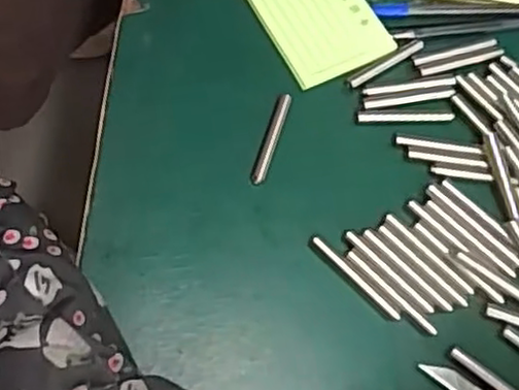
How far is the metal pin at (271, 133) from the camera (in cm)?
40.4
